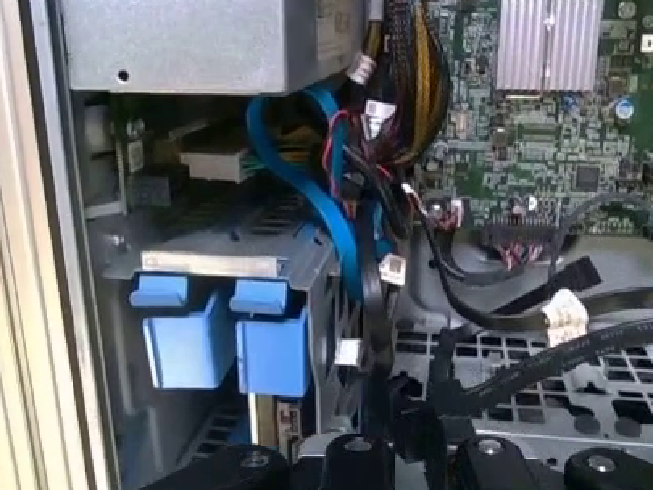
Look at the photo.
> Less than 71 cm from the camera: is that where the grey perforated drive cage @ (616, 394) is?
yes
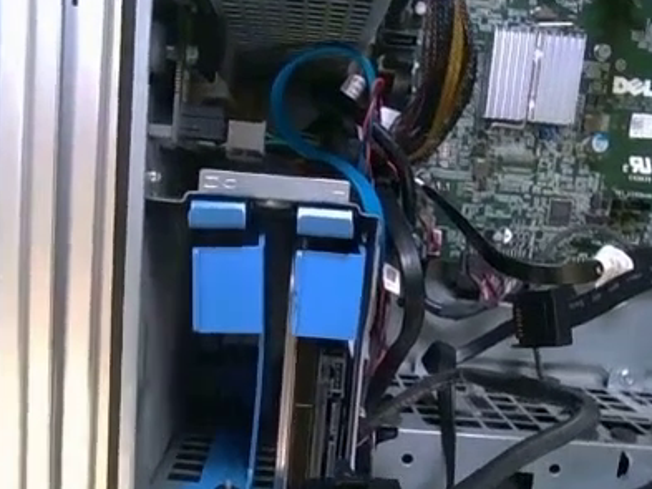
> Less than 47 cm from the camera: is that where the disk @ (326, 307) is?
yes
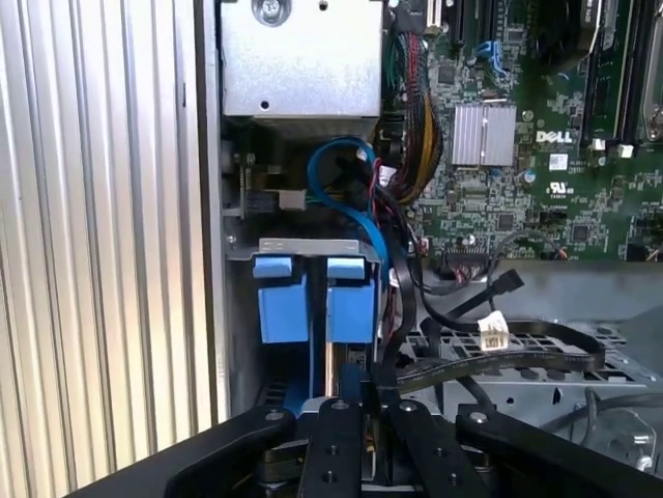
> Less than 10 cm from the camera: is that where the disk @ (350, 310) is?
no
